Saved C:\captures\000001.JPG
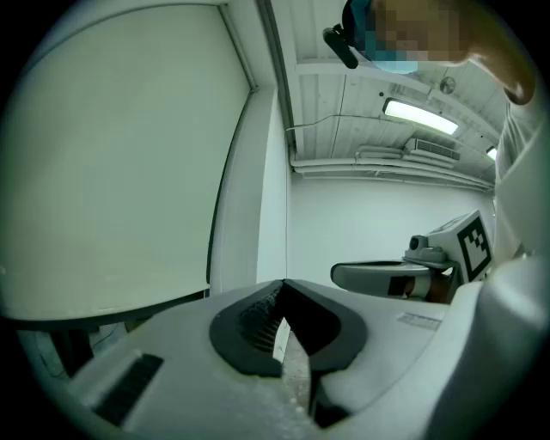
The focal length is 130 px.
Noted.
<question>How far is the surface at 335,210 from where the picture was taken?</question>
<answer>1.92 meters.</answer>
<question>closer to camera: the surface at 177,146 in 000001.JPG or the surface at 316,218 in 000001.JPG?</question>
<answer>The surface at 177,146 in 000001.JPG.</answer>
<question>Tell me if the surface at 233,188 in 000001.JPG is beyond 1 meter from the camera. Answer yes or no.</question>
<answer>No.</answer>
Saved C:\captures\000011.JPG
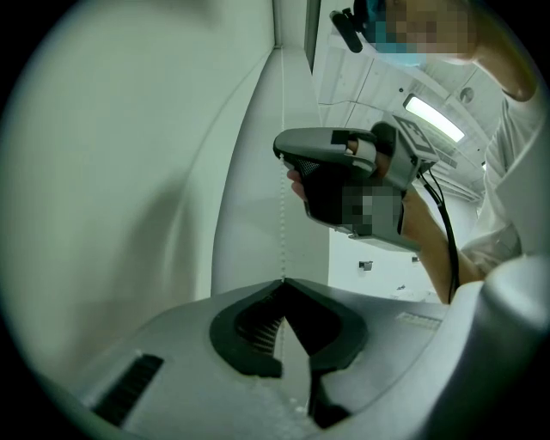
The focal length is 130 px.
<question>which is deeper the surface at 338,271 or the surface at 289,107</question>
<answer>The surface at 338,271.</answer>
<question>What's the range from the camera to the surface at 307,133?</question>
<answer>0.11 meters.</answer>
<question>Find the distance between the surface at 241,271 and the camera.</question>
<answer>0.22 meters.</answer>
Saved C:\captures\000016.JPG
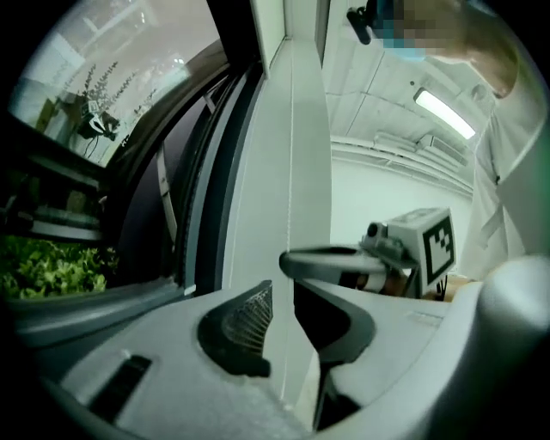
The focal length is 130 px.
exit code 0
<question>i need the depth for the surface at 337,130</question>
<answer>1.61 meters.</answer>
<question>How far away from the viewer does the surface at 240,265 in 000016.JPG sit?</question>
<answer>0.27 meters.</answer>
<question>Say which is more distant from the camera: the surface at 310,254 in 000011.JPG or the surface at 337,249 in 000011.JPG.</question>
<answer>The surface at 337,249 in 000011.JPG.</answer>
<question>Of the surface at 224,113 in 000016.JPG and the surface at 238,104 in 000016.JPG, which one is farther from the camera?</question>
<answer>The surface at 238,104 in 000016.JPG.</answer>
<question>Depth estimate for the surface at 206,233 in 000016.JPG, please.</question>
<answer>0.25 meters.</answer>
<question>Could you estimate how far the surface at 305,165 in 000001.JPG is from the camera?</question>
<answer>1.73 meters.</answer>
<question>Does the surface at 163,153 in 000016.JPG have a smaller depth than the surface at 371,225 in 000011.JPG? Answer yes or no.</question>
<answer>No.</answer>
